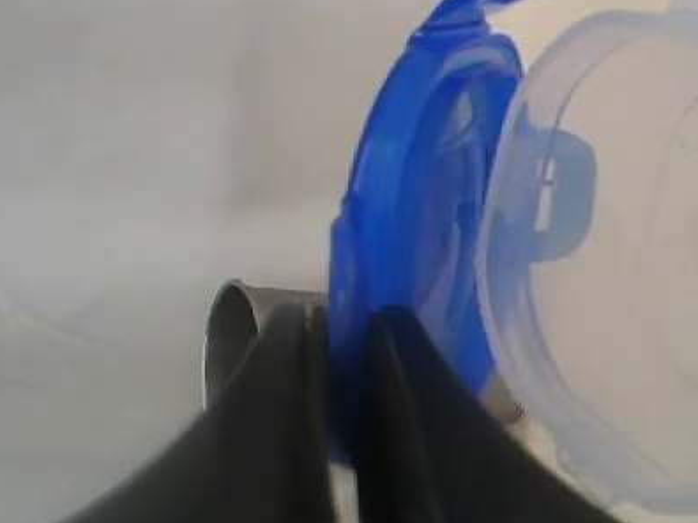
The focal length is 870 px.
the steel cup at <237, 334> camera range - 0.45 m
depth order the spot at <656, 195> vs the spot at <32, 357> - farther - the spot at <32, 357>
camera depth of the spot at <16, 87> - 0.44 m
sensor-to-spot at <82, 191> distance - 0.46 m
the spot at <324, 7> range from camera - 0.49 m
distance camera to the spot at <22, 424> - 0.49 m
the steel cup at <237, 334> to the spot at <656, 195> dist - 0.21 m
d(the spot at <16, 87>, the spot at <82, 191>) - 0.06 m
